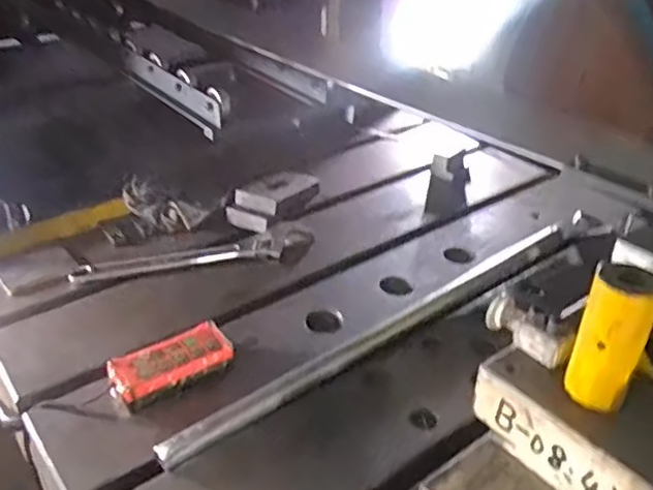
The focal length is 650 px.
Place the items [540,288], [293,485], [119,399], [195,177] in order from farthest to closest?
[195,177]
[540,288]
[119,399]
[293,485]

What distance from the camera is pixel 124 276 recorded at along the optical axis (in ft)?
3.734

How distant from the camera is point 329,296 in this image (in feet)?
3.598

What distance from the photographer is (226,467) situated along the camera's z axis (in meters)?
0.797

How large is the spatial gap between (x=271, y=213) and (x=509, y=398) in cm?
80.0

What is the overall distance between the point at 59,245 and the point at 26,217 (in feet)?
0.356

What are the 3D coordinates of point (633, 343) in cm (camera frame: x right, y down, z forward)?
(24.4, 7.8, 51.4)

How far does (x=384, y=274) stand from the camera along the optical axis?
1163 mm

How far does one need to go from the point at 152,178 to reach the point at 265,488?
0.801 m

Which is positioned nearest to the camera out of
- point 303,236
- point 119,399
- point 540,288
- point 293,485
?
point 293,485

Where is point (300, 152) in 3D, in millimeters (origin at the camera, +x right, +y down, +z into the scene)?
(-55, -193, 1349)

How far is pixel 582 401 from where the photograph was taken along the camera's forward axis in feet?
1.789

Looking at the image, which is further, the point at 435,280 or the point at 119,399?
the point at 435,280

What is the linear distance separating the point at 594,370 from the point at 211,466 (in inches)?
18.96

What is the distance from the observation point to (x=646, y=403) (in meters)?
0.555

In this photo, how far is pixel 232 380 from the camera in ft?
3.100

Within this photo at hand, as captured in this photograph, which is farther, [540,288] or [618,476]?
[540,288]

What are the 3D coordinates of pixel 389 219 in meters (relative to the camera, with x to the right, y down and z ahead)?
(0.134, -0.054, 1.382)

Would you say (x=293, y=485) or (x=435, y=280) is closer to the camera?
(x=293, y=485)

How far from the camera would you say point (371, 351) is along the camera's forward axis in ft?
3.141

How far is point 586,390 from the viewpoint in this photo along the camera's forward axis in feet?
1.773

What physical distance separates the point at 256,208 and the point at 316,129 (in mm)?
206

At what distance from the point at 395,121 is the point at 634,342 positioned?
4.329ft
